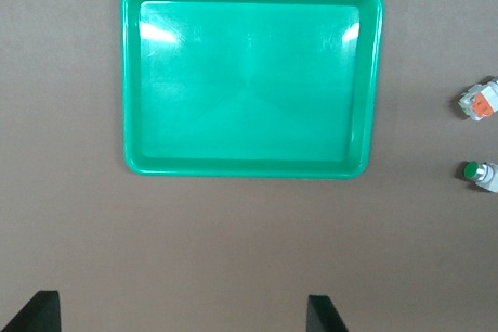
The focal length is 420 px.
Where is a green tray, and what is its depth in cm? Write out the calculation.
Pixel: (251, 79)
Edge pixels: (124, 77), (376, 83)
Span in the image = sqrt((376 - 124)^2 + (83 - 77)^2) = 252 px
Real span: about 33.5 cm
Distance = focal length * real span / span in the image = 420 * 33.5 / 252 = 55.8 cm
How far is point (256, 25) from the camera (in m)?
0.561
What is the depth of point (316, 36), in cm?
56.5
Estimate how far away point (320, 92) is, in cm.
58.2
